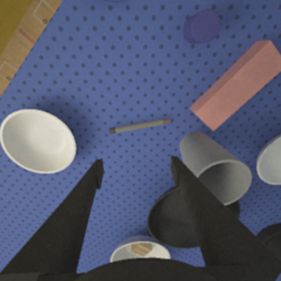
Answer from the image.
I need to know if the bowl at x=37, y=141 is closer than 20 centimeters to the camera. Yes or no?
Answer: No
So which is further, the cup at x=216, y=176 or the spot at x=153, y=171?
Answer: The spot at x=153, y=171
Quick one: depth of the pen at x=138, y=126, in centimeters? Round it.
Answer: 25 centimeters
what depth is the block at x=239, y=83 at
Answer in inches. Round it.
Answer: 9 inches
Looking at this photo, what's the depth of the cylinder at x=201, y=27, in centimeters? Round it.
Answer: 18 centimeters
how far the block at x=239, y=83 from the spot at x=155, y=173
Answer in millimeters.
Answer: 177 millimeters
